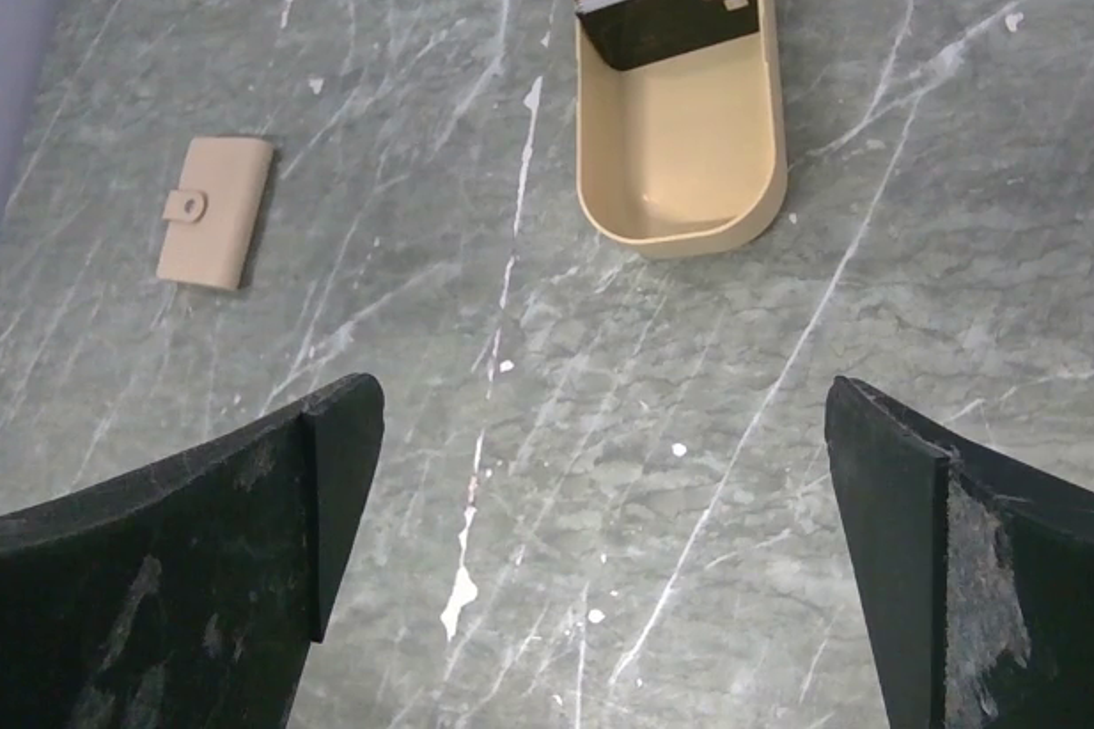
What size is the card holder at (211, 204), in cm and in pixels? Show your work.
Physical span ≈ 10.3 cm
Opposite edges: (192, 282), (229, 138)
Span in the image = sqrt((229 - 192)^2 + (282 - 138)^2) = 149 px
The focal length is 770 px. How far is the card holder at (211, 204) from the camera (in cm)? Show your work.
Depth = focal length * physical span / span in the image = 770 * 10.3 / 149 = 53.2 cm
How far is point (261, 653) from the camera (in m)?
0.10
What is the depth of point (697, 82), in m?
0.42
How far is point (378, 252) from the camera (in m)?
0.49
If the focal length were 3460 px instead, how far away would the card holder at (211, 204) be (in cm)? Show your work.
Depth = focal length * physical span / span in the image = 3460 * 10.3 / 149 = 239.2 cm
